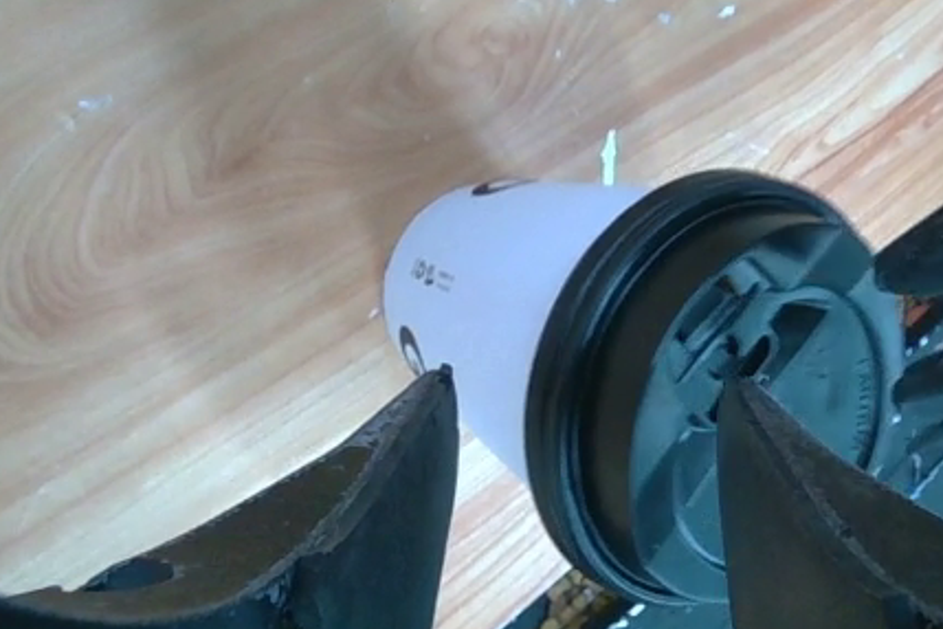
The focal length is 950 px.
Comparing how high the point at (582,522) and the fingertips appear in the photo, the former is lower.
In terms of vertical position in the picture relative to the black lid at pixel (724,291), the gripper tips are further down.
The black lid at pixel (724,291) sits 33 millimetres from the gripper's fingertips.
